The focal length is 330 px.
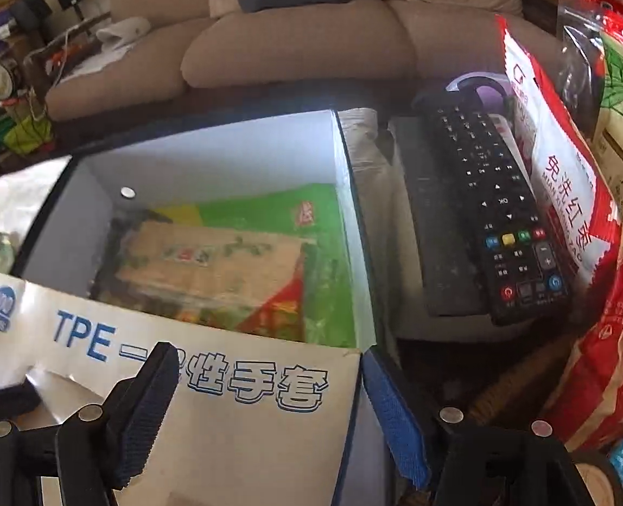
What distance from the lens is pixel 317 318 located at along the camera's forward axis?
0.870 feet

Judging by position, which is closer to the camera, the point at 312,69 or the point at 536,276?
the point at 536,276

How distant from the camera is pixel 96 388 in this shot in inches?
4.75

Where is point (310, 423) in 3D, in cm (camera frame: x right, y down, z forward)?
(0.1, 6.2, 11.0)

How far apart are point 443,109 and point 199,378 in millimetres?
245

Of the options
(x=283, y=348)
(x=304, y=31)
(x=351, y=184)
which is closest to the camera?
(x=283, y=348)

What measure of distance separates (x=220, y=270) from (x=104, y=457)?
249 mm

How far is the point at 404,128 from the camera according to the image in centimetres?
24.8

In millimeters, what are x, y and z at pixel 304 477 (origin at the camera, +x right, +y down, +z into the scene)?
(0, 79, 99)

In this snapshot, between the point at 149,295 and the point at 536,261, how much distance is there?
0.316m

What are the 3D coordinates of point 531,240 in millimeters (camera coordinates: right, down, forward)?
(122, -7, 155)

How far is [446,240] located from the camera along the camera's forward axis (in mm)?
182

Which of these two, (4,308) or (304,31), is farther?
(304,31)

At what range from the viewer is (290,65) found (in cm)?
77.7

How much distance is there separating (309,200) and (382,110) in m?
0.663

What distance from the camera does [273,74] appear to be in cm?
79.6

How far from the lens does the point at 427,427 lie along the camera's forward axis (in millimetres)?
72

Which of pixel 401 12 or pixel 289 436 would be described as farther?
pixel 401 12

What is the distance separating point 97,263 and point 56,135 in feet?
3.971

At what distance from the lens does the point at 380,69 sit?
76.7 cm

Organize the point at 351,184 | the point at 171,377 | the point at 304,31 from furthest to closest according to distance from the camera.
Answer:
the point at 304,31, the point at 351,184, the point at 171,377

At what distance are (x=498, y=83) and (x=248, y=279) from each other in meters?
0.288

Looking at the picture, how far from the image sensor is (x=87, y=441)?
0.055 meters
